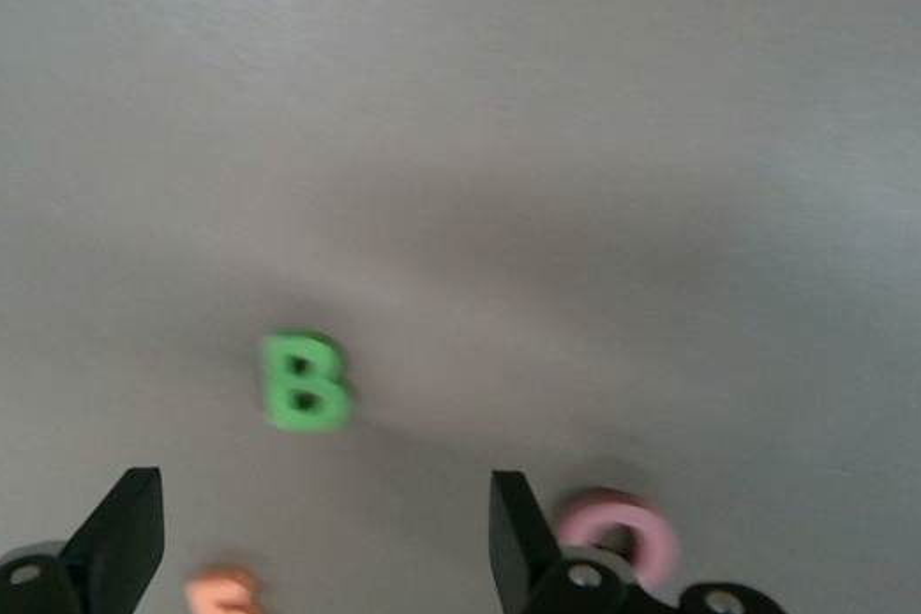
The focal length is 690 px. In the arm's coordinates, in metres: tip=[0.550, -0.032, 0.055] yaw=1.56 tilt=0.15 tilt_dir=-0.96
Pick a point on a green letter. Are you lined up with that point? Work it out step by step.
Green letter: pixel (304, 389)
Going straight down, the gripper lands at: (359, 416)
Offset right in the picture ≈ -0.016 m
Offset up in the picture ≈ 0.012 m
Picture right, in the arm's axes = (cos(yaw), sin(yaw)) = (cos(1.56), sin(1.56)) = (0.011, 1.000)
Picture up, in the arm's axes = (-sin(yaw), cos(yaw)) = (-1.000, 0.011)
Move = offset right · picture right + offset up · picture up = -0.016 · (0.011, 1.000) + 0.012 · (-1.000, 0.011) = (-0.012, -0.016) m
Target = tip + move = (0.550, -0.032) + (-0.012, -0.016) = (0.538, -0.048) m
Distance to move = √((-0.012)² + (-0.016)²) = 0.02000 m
Lined up (within 0.02 m)? 0.02000 ≥ 0.02, so no
